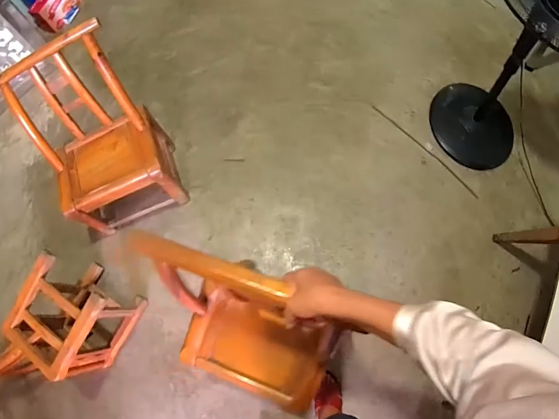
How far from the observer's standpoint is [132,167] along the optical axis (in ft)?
3.828

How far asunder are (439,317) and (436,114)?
123.0 cm

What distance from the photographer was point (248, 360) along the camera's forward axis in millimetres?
965

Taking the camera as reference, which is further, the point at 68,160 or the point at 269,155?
the point at 269,155

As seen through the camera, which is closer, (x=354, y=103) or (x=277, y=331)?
(x=277, y=331)

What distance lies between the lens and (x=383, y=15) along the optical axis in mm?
1492

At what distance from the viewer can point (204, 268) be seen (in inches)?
23.91

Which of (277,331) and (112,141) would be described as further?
(112,141)

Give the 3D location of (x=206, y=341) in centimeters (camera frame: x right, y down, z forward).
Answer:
(-18.8, 35.2, 97.6)

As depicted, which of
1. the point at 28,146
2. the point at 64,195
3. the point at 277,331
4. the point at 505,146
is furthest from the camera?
the point at 28,146

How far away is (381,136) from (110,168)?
100.1cm

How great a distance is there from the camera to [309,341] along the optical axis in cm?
89.8

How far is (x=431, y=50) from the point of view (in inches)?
58.86

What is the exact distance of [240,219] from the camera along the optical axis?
4.565 feet

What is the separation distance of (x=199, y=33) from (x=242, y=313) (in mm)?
1186

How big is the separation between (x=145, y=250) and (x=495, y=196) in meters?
1.331

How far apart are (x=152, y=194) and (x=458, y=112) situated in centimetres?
128.2

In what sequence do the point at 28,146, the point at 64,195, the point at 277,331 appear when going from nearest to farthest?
the point at 277,331 → the point at 64,195 → the point at 28,146

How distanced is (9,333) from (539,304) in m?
1.932

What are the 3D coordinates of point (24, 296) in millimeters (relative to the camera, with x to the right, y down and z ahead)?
(-798, 274, 1008)

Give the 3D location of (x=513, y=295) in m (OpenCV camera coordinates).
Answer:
(0.897, 0.314, 1.248)

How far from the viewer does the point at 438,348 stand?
39.7 cm

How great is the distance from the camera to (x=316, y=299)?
524 millimetres
